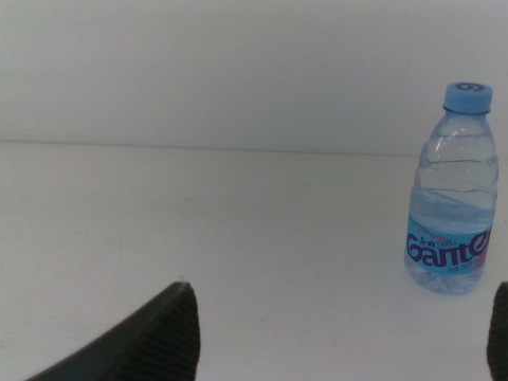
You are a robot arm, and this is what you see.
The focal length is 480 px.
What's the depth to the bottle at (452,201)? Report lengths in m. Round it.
0.35 m
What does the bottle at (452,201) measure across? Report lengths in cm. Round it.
6 cm
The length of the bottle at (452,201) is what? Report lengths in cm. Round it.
16 cm
